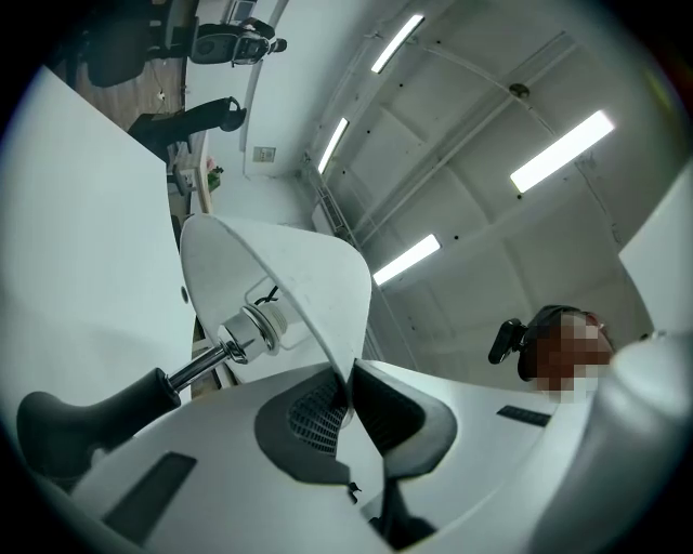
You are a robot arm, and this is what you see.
How far apart are pixel column 308, row 154 and pixel column 383, row 133 in real space, point to point, in metres?
2.27

How far apart are pixel column 485, row 258 and pixel column 327, row 158 in real space, point to point, in metres?
3.39

How far apart are pixel column 491, row 272 and pixel column 392, row 328 in real space, point to point, in metres?
2.27

Pixel column 308, row 154 is how far from the camera, in metres?
3.74

